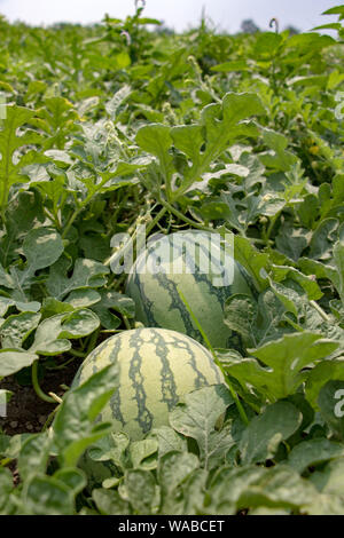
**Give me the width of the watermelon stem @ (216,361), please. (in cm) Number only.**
0.6

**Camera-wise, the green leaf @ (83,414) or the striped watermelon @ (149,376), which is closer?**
green leaf

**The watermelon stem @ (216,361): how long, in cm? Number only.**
21.6

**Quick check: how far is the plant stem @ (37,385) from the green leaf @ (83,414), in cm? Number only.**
36.9

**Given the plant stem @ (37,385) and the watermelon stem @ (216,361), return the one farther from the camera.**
plant stem

